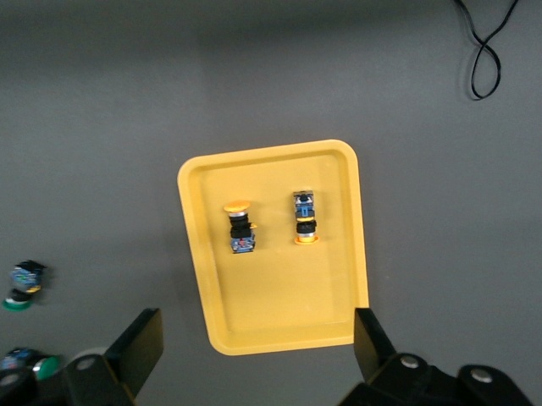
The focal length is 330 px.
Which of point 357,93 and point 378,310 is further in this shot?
point 378,310

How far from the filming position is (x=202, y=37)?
0.470 metres

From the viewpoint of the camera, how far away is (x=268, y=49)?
0.470 m

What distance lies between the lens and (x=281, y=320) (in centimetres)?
56.3

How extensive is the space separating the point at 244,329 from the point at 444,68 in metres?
0.519

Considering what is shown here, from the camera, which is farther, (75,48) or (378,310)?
(378,310)

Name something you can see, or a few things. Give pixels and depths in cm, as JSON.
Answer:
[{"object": "tray", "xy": [279, 296], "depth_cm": 55.4}]

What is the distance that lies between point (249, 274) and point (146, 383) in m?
0.297

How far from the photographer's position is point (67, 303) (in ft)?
1.876

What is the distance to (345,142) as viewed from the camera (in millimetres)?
466

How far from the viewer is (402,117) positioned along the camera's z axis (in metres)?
0.484

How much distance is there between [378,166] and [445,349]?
34.8 centimetres

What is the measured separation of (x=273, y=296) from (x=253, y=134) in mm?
270

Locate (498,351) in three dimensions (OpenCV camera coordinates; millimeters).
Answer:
(391, 256, 564)

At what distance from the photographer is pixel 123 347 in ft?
0.381

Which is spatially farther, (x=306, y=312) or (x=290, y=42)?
(x=306, y=312)

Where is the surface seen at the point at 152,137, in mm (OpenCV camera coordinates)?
(-187, -103, 504)

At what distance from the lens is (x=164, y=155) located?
1.670 ft
